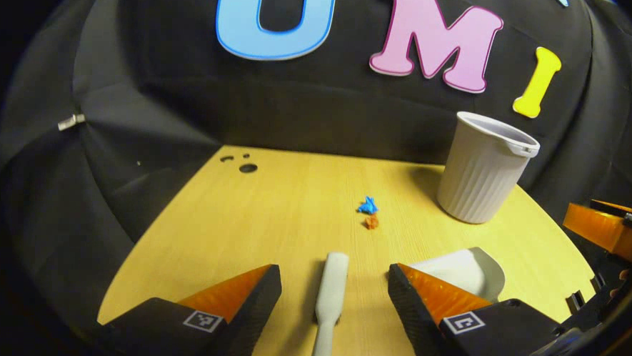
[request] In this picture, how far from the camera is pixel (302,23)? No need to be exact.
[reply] 43 centimetres
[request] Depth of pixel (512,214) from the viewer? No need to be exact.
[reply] 50 centimetres
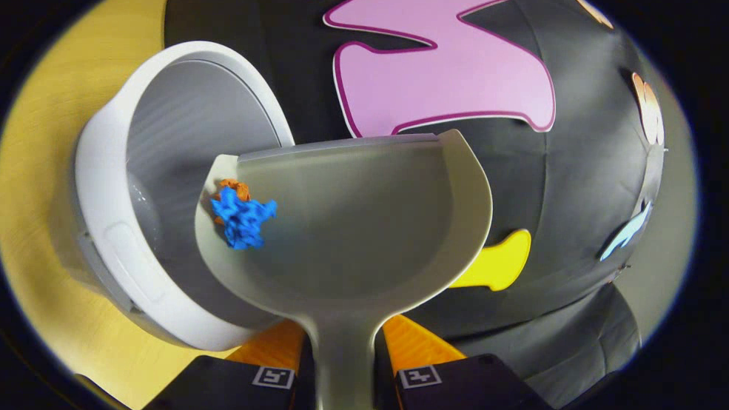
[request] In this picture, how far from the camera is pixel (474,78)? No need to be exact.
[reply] 24 centimetres
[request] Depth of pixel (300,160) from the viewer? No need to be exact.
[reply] 19 centimetres
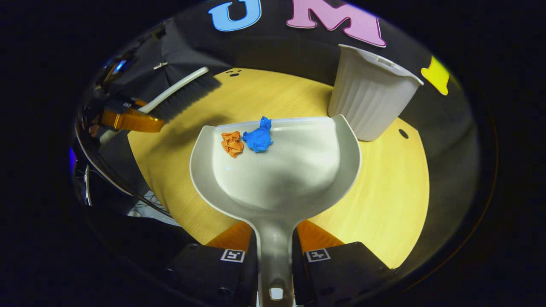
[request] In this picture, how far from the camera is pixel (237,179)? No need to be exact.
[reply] 17 centimetres
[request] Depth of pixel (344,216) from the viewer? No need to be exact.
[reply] 21 centimetres
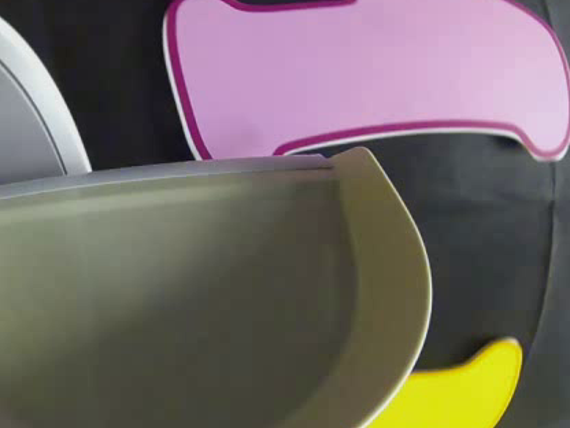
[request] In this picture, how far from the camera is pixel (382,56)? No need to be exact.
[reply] 30 centimetres
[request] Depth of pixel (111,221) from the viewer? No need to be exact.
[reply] 18 centimetres
